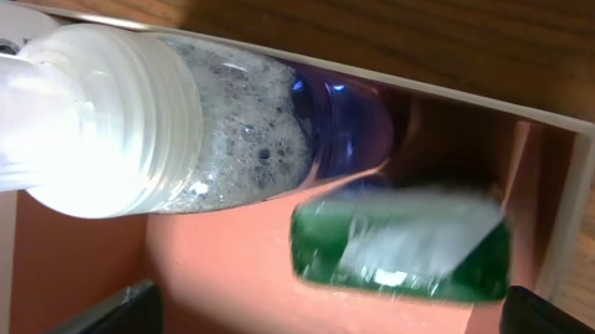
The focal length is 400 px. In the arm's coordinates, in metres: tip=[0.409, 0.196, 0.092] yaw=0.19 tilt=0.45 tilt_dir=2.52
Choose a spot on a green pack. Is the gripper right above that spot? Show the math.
Green pack: pixel (400, 246)
Going straight down, the gripper lands at: (342, 295)
Error right in the picture: about 0.015 m
Error up in the picture: about 0.015 m
Picture right, in the arm's axes = (cos(yaw), sin(yaw)) = (cos(0.19), sin(0.19)) = (0.982, 0.189)
Picture up, in the arm's axes = (-sin(yaw), cos(yaw)) = (-0.189, 0.982)
Move = error right * picture right + error up * picture up = 0.015 * (0.982, 0.189) + 0.015 * (-0.189, 0.982) = (0.012, 0.018) m
Goal = tip + move = (0.409, 0.196) + (0.012, 0.018) = (0.421, 0.214) m
Distance to move = sqrt(0.012^2 + 0.018^2) = 0.022 m
Lined up (within 0.02 m)? 0.022 >= 0.02, so no
